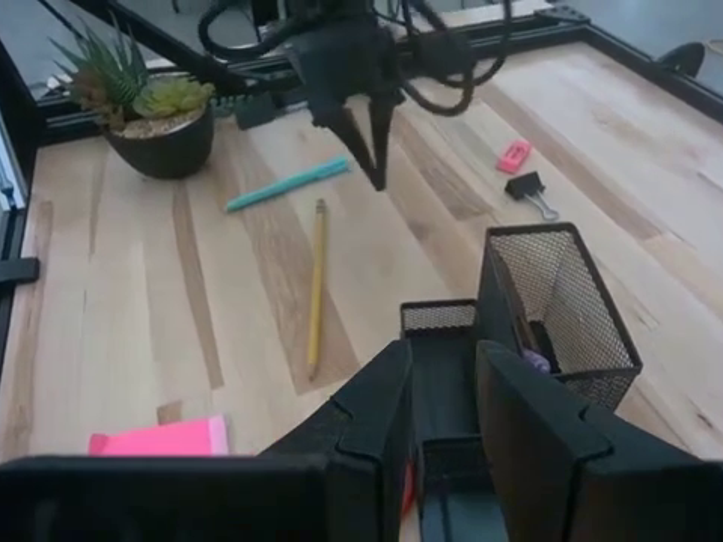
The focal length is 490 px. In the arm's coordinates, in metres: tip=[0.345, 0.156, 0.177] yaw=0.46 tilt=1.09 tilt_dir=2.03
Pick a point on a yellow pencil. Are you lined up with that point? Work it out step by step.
Yellow pencil: pixel (321, 204)
Going straight down, the gripper lands: below the image
Offset right in the image ~ -0.085 m
Offset up in the image ~ 0.297 m
Image right, in the arm's axes = (cos(yaw), sin(yaw)) = (cos(0.46), sin(0.46)) = (0.896, 0.444)
Image up, in the arm's axes = (-sin(yaw), cos(yaw)) = (-0.444, 0.896)
Move = offset right * image right + offset up * image up = -0.085 * (0.896, 0.444) + 0.297 * (-0.444, 0.896) = (-0.208, 0.228) m
Target = tip + move = (0.345, 0.156) + (-0.208, 0.228) = (0.137, 0.384) m
Distance to move = sqrt((-0.208)**2 + 0.228**2) = 0.309 m
Lined up (within 0.02 m)? 0.309 >= 0.02, so no
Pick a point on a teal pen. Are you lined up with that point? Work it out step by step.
Teal pen: pixel (338, 166)
Going straight down, the gripper lands: below the image
Offset right in the image ~ -0.074 m
Offset up in the image ~ 0.351 m
Image right, in the arm's axes = (cos(yaw), sin(yaw)) = (cos(0.46), sin(0.46)) = (0.896, 0.444)
Image up, in the arm's axes = (-sin(yaw), cos(yaw)) = (-0.444, 0.896)
Move = offset right * image right + offset up * image up = -0.074 * (0.896, 0.444) + 0.351 * (-0.444, 0.896) = (-0.222, 0.282) m
Target = tip + move = (0.345, 0.156) + (-0.222, 0.282) = (0.123, 0.438) m
Distance to move = sqrt((-0.222)**2 + 0.282**2) = 0.359 m
Lined up (within 0.02 m)? 0.359 >= 0.02, so no
